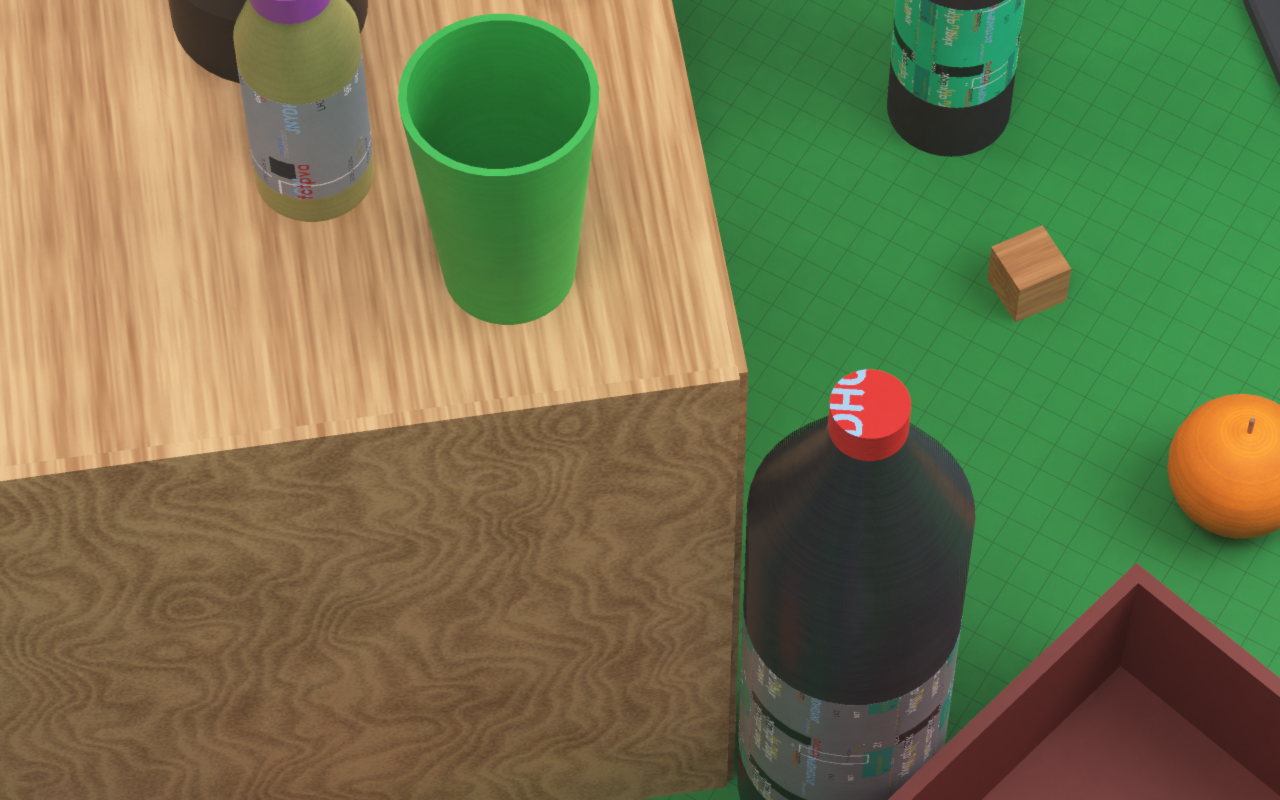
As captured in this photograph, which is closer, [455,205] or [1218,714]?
[455,205]

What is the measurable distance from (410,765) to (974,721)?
9.30 inches

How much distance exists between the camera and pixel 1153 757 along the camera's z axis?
1.698 metres

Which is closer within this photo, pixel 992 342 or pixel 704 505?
pixel 704 505

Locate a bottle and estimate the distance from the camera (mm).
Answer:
(851,601), 1473 mm

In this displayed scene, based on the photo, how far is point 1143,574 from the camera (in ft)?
5.444

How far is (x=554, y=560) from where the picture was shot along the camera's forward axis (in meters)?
1.501

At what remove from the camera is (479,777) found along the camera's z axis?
1.649 m

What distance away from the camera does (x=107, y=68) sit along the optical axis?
1486mm

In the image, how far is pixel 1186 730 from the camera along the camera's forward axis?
170.4 cm

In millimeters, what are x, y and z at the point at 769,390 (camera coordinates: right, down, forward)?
(60, -4, 1801)

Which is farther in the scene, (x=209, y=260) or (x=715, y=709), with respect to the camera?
(x=715, y=709)

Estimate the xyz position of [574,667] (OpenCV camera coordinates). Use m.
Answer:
(-0.027, 0.108, 1.578)

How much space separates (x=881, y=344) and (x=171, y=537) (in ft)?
1.563

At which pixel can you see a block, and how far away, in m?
(1029, 273), 1.802 m

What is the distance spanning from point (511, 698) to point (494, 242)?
28.7cm

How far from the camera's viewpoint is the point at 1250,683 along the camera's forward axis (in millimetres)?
1640

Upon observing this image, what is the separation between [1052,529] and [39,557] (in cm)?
52.1

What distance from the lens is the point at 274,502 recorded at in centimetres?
143.1
